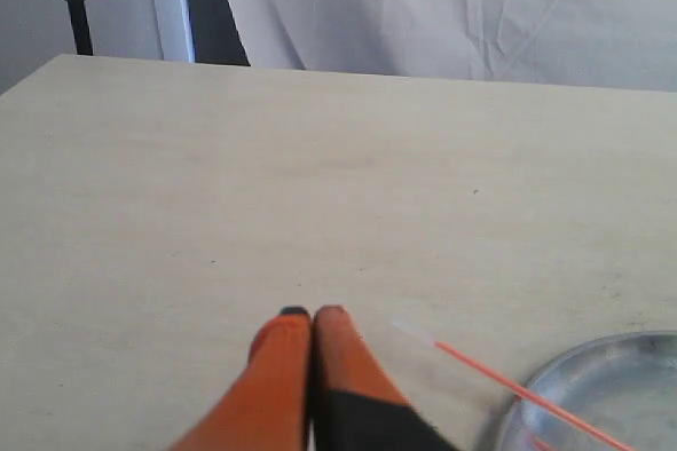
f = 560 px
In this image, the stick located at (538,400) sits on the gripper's right.
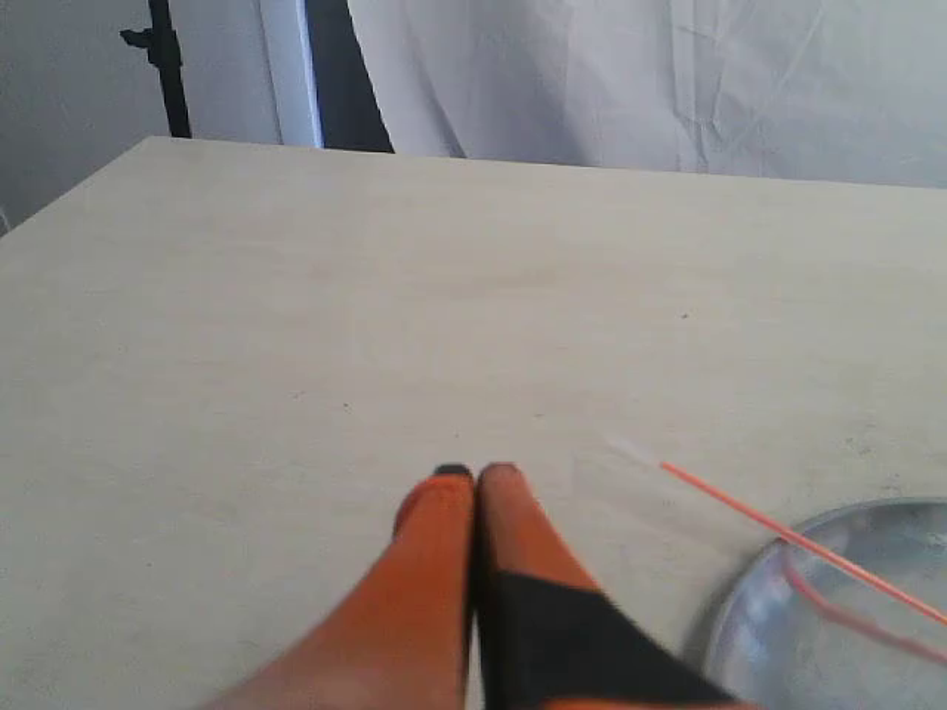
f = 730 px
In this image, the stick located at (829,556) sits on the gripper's right.
